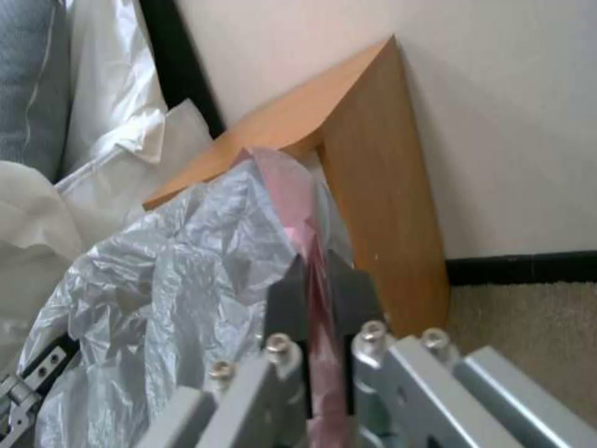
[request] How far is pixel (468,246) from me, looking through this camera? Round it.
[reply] 66 cm
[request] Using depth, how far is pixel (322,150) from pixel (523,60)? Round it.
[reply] 37 cm
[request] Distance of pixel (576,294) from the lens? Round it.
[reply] 56 cm
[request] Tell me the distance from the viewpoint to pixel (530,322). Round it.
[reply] 57 cm
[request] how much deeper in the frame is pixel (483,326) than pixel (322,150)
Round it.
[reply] 27 cm
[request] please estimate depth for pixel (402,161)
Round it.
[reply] 53 cm
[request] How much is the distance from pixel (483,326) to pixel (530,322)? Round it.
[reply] 8 cm
